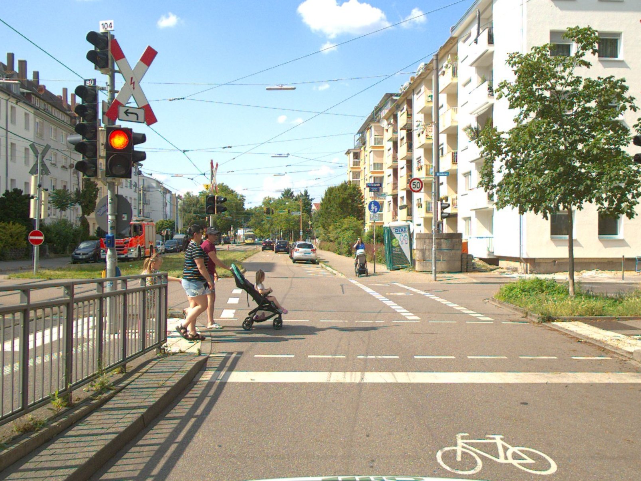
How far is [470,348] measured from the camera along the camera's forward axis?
8896mm

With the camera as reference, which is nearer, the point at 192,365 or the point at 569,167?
the point at 192,365

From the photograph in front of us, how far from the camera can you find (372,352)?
863cm

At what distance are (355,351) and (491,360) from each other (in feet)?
5.90

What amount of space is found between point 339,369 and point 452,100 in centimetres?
4161

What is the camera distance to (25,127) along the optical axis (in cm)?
6403

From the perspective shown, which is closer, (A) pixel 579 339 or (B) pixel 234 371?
(B) pixel 234 371

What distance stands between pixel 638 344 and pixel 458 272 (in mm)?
20298

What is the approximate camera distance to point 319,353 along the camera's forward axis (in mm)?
8515

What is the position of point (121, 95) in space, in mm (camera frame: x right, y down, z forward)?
(-3104, -2151, 10176)

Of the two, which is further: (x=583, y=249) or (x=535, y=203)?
(x=583, y=249)

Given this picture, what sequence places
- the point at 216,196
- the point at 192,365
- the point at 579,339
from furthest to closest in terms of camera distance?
the point at 216,196, the point at 579,339, the point at 192,365

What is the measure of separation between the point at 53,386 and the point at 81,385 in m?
0.55

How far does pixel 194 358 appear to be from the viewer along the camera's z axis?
312 inches

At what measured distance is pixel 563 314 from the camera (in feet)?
40.8

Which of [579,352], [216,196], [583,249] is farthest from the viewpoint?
[583,249]

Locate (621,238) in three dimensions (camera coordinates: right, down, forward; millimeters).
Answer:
(14719, -95, 31265)

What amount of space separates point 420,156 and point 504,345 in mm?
47081

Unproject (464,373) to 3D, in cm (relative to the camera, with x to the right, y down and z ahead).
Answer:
(163, 143, 728)

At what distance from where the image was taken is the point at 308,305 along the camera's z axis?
15.3m

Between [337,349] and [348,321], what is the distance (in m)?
3.28

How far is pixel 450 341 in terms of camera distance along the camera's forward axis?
9.50 m

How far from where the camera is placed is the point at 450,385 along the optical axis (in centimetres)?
665
